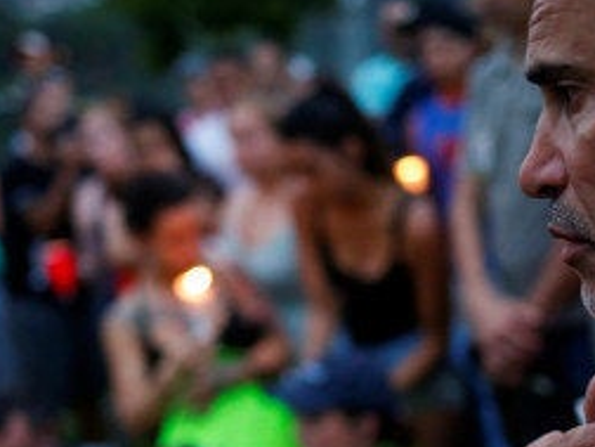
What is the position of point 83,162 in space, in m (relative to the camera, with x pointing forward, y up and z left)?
(7.05, 0.35, 1.22)

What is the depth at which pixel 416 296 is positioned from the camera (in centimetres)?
416

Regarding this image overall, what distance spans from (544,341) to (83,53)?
62.3m

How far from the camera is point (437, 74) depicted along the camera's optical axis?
215 inches

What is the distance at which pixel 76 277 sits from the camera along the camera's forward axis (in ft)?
22.6

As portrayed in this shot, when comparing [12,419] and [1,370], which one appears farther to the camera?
[1,370]

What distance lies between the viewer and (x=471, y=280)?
3.98 m

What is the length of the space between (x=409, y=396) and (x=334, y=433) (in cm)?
62

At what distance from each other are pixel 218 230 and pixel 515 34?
2106 millimetres

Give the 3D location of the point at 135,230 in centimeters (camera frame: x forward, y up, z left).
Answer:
(481, -3, 63)

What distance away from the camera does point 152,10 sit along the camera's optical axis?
38256mm

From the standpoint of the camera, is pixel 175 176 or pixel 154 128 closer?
pixel 175 176

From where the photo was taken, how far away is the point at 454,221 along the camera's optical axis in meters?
4.20

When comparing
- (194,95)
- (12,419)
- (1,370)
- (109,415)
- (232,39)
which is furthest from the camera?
(232,39)

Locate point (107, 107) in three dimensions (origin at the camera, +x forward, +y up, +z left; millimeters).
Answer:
(7955, 745, 1224)

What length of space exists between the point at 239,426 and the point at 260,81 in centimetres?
656

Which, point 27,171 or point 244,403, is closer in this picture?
point 244,403

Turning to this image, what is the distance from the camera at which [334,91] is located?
443cm

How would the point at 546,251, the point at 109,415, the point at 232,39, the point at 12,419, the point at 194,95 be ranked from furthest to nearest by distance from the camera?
the point at 232,39, the point at 194,95, the point at 109,415, the point at 12,419, the point at 546,251

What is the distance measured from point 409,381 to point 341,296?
1.29 ft

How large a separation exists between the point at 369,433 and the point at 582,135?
2411 millimetres

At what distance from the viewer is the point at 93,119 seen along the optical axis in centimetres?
696

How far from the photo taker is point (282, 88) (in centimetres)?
982
